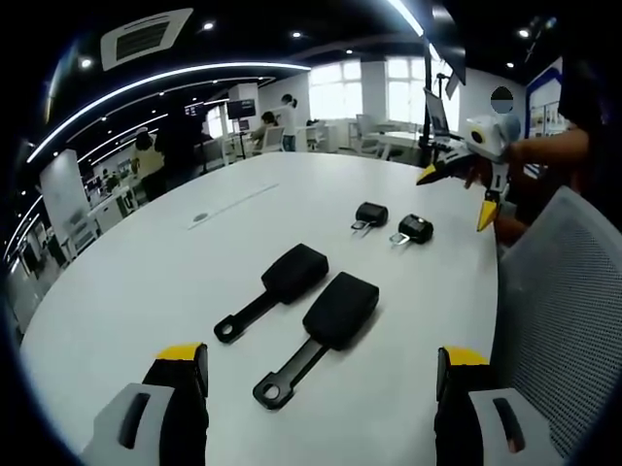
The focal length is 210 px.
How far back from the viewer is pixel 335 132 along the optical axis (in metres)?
3.80

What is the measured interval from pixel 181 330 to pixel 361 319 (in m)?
0.22

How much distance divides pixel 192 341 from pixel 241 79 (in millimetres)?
5904

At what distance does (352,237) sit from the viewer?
33.3cm

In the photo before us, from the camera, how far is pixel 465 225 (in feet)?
1.12

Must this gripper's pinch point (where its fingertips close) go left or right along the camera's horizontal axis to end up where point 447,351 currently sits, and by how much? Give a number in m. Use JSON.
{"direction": "right", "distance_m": 0.067}

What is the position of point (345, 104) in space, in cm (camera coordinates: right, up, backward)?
(56.5, 311.4, -364.3)

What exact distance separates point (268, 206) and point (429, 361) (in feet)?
1.39

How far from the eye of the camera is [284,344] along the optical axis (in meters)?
0.19

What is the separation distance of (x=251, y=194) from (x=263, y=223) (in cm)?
18.8

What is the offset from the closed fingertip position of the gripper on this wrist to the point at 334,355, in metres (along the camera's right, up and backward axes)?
(0.012, -0.046, -0.065)

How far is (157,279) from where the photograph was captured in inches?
11.00

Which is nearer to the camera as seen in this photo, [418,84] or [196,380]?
[196,380]

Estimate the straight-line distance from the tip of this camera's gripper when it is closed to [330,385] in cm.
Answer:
7.8

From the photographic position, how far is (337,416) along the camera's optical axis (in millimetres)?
132

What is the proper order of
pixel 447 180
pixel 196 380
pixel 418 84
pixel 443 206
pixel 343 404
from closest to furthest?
pixel 196 380 → pixel 343 404 → pixel 443 206 → pixel 447 180 → pixel 418 84

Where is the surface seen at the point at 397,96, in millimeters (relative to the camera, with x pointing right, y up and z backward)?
(1497, 2926, -2969)

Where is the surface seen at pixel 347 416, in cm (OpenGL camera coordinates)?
(2.4, -14.3, -13.0)

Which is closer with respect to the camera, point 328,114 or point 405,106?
point 405,106

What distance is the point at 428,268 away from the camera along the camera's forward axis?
262 millimetres

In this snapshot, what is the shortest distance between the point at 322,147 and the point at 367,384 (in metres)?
4.24

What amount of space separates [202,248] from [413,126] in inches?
157.88

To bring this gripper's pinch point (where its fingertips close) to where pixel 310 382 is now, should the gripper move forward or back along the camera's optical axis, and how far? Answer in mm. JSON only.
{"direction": "forward", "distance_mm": 44}

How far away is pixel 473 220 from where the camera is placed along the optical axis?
0.35 metres

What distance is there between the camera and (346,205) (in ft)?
1.40

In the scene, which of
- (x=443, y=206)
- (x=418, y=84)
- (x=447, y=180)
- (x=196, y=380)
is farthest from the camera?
(x=418, y=84)

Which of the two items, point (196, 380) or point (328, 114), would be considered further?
point (328, 114)
